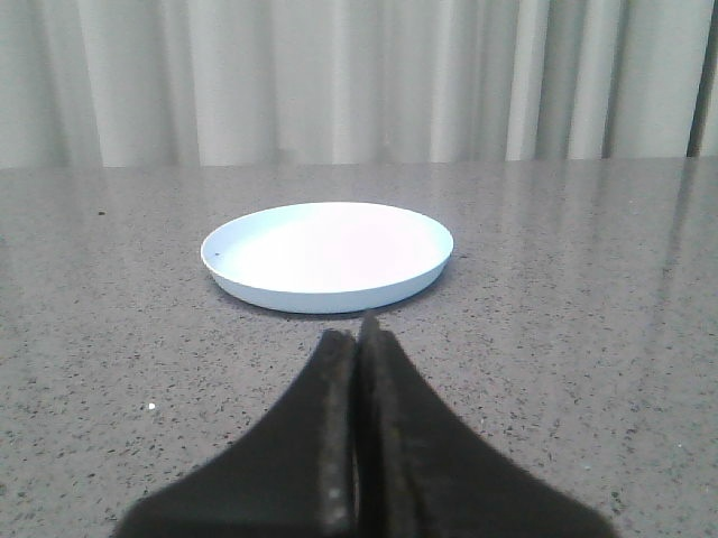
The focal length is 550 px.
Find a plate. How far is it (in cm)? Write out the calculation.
Position in the image: (328, 257)
Edges: (202, 257), (448, 257)
Size in the image = 448 - 202 = 246 px
Actual size ≈ 17.5 cm
Distance from the camera = focal length * actual size / size in the image = 550 * 17.5 / 246 = 39.1 cm
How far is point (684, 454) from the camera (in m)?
0.226
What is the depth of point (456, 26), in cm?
67.8
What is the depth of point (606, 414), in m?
0.251
